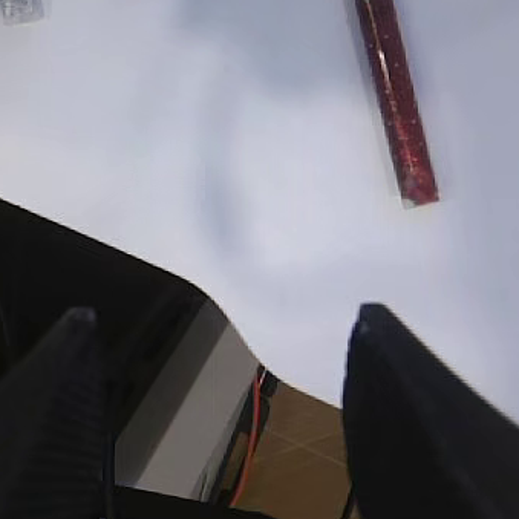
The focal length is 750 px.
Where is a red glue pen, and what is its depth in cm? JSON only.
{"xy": [385, 46], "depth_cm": 28.6}
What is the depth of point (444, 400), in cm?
8.8
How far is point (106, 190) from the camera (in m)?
0.319
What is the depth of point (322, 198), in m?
0.307
